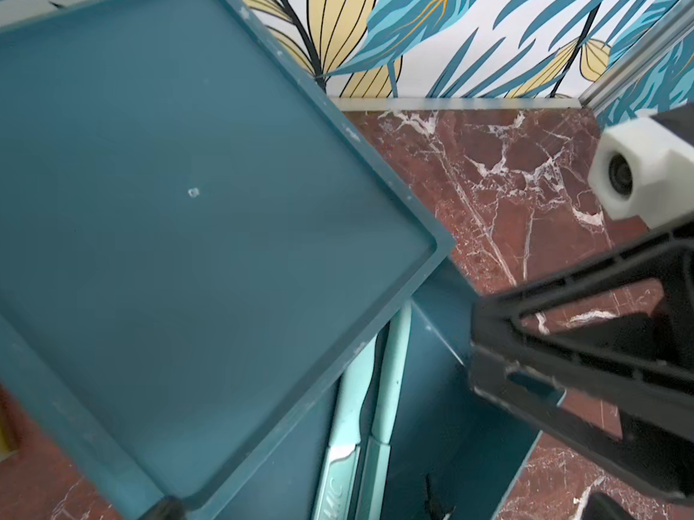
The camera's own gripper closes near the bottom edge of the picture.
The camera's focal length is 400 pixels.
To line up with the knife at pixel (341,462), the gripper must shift left.
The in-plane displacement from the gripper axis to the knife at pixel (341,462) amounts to 2.3 centimetres to the left and 10.0 centimetres down.
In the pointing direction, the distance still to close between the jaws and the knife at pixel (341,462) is 9.8 centimetres.
